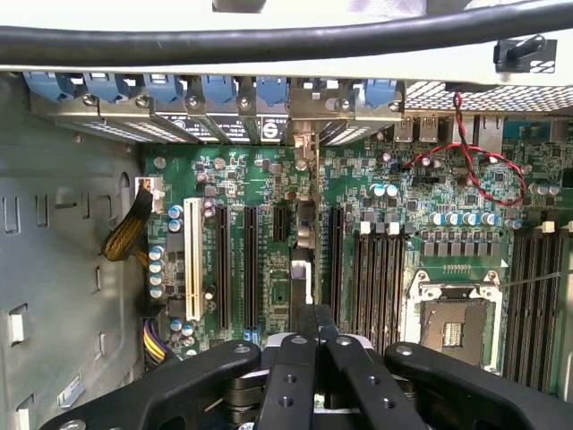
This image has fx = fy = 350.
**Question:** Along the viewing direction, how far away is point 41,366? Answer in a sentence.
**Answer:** The distance between the lens and point 41,366 is 14.9 centimeters.

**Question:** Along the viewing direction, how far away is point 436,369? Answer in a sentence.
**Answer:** The distance between the lens and point 436,369 is 9.4 centimeters.

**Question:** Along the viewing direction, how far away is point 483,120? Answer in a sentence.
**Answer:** The distance between the lens and point 483,120 is 22.8 centimeters.

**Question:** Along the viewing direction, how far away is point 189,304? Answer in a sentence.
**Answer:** The distance between the lens and point 189,304 is 24.6 centimeters.

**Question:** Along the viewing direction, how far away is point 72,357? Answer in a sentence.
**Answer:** The distance between the lens and point 72,357 is 17.3 centimeters.

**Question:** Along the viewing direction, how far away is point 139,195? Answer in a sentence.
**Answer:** The distance between the lens and point 139,195 is 20.1 centimeters.

